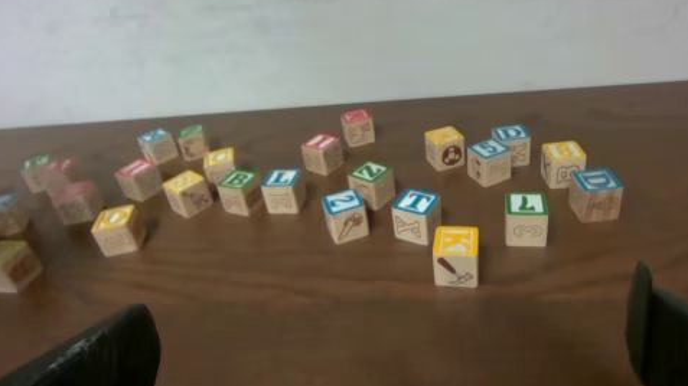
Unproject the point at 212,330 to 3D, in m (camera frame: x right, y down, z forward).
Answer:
(-0.089, 0.094, 0.333)

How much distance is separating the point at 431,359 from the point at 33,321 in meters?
0.297

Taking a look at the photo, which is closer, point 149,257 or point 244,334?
point 244,334

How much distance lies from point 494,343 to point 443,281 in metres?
0.057

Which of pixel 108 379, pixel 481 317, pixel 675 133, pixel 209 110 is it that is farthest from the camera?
pixel 209 110

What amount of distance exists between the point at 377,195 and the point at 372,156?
99mm

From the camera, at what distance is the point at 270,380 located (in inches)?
11.44

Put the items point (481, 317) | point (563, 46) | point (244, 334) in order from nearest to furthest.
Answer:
point (481, 317) → point (244, 334) → point (563, 46)

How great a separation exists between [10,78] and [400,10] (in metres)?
0.567

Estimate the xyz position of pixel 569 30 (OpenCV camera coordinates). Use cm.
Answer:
(26.7, -19.2, 52.4)

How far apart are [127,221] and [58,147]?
1.069ft

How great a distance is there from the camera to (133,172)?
0.486 meters

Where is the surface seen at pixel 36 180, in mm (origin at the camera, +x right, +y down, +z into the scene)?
(-337, -14, 542)

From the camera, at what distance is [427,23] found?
550mm

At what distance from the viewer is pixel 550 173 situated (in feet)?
1.296

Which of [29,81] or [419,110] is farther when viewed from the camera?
[29,81]

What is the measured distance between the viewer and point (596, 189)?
33.8 cm

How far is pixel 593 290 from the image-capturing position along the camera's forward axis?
300mm

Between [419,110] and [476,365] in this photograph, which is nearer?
[476,365]

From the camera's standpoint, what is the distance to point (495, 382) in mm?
261

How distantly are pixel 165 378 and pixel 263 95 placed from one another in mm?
419

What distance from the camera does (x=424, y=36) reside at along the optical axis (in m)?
0.559

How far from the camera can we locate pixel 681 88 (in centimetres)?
51.3
